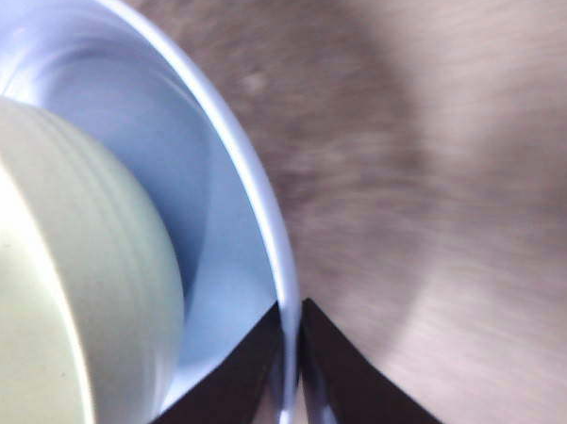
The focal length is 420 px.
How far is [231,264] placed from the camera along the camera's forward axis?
148mm

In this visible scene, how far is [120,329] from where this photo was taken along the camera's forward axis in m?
0.114

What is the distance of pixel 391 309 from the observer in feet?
0.482

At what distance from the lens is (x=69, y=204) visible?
11.4 centimetres

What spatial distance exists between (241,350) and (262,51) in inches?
4.63

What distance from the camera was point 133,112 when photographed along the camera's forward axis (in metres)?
0.161

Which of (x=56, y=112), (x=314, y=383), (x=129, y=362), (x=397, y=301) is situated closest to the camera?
(x=314, y=383)

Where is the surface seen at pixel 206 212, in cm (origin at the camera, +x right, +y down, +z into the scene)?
(-2.8, 0.0, 15.2)

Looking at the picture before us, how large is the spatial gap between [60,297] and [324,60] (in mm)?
112

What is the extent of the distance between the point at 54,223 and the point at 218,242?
0.183 feet

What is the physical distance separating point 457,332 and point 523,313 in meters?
0.020

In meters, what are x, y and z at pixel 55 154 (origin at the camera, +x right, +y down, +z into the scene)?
(-0.063, -0.016, 0.120)

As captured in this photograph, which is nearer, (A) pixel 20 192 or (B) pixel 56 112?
(A) pixel 20 192

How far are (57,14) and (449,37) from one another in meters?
0.132

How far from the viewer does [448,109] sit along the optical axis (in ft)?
0.428

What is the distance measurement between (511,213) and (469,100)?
0.036 metres

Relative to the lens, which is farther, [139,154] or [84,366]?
[139,154]

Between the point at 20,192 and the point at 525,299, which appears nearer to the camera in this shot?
the point at 20,192

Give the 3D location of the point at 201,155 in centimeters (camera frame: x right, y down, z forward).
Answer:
(-2.8, -1.9, 14.8)

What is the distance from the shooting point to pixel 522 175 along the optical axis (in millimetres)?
121

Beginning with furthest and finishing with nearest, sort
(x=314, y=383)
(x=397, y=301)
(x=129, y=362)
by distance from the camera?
(x=397, y=301) > (x=129, y=362) > (x=314, y=383)

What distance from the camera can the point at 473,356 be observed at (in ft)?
0.435

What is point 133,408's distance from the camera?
0.387 feet
